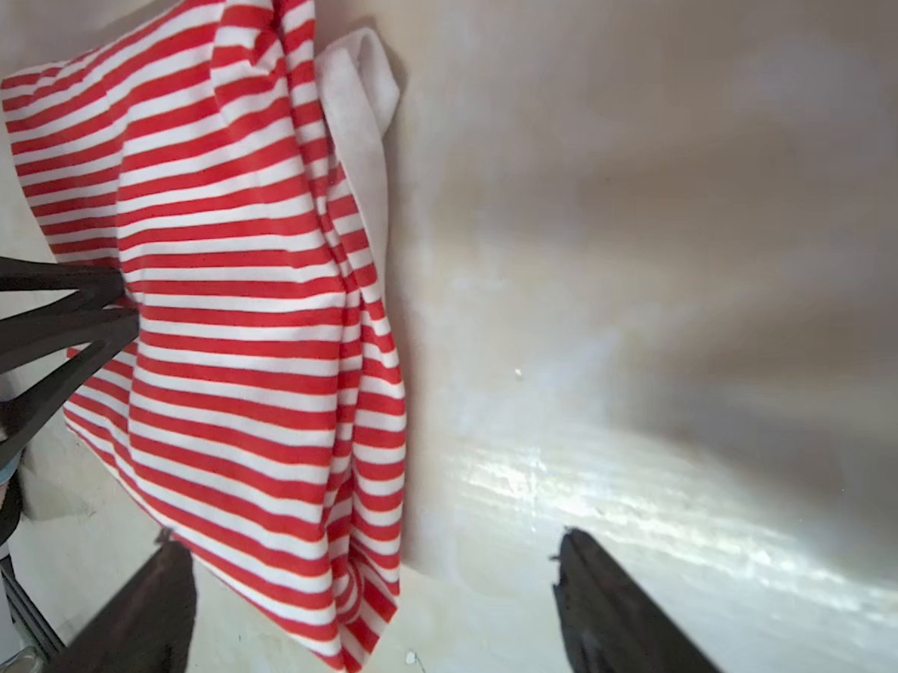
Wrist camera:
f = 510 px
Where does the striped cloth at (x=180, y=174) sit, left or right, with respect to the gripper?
left
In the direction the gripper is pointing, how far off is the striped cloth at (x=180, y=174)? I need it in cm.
around 10.8 cm
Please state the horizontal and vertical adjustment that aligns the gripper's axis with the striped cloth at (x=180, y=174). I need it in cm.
left 6.9 cm, then up 4.1 cm
